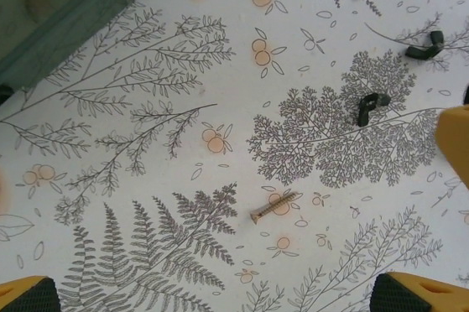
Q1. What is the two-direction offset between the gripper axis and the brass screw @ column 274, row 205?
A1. right 4.0 cm and down 4.2 cm

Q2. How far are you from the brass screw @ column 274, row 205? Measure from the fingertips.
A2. about 12.9 cm

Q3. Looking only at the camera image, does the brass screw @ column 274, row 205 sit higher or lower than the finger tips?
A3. higher

